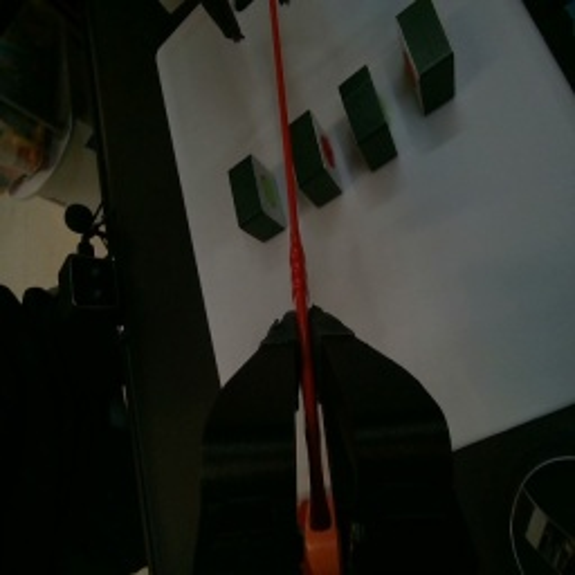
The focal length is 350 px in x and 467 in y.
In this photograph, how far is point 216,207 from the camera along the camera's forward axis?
1.067 ft

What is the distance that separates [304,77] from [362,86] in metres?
0.09

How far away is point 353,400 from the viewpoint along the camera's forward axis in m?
0.08

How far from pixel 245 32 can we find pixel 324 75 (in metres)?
0.10

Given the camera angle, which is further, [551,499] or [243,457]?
[551,499]

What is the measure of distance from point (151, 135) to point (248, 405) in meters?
0.37

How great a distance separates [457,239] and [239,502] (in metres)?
0.21

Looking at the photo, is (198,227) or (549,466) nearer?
(549,466)

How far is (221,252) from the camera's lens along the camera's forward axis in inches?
12.43

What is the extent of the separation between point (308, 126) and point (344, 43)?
0.09m

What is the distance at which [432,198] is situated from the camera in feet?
0.79

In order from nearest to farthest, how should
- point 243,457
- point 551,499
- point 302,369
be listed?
point 243,457 → point 302,369 → point 551,499

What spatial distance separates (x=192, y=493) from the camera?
0.979 ft

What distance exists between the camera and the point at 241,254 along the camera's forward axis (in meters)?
0.30

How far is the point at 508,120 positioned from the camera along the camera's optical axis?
22.5 cm

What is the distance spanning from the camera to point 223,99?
0.34m

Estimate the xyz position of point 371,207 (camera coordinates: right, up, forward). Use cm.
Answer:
(6.0, 4.4, 25.7)

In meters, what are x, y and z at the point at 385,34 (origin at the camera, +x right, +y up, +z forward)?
(0.075, 0.149, 0.273)

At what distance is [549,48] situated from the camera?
0.22 metres

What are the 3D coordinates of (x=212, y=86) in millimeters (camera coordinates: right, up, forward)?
(-78, 151, 351)

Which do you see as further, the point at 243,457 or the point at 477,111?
the point at 477,111

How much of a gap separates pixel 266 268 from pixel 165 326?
0.12 m

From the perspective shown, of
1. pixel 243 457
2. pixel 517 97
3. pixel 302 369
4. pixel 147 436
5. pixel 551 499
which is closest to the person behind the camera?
pixel 243 457
